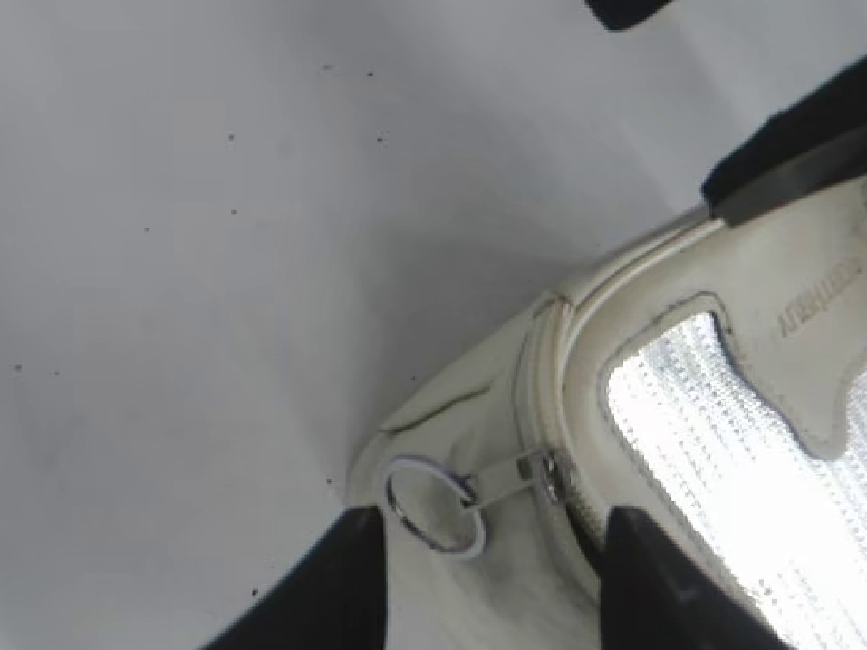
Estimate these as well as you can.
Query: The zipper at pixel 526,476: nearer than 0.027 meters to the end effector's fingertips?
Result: nope
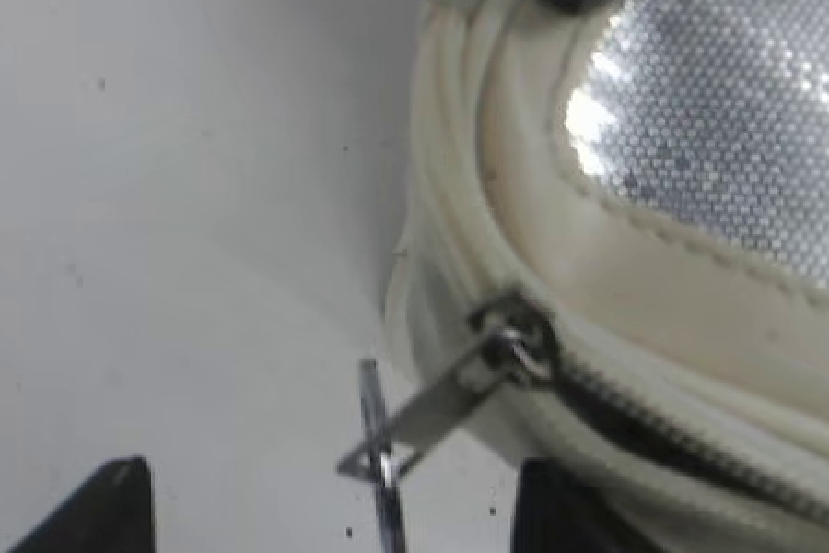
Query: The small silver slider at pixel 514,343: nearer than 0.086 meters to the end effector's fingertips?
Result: yep
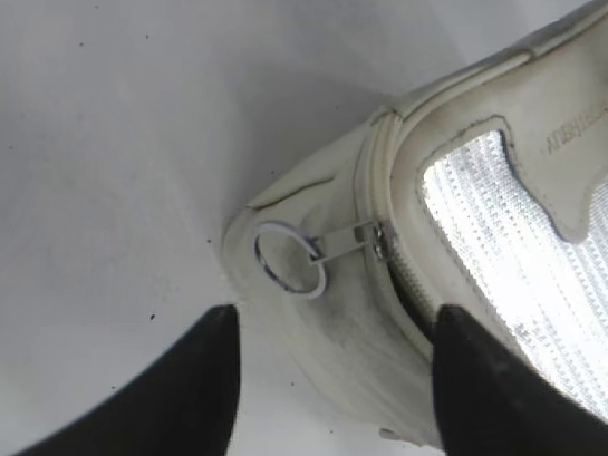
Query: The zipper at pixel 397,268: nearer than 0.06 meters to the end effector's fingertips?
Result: yep
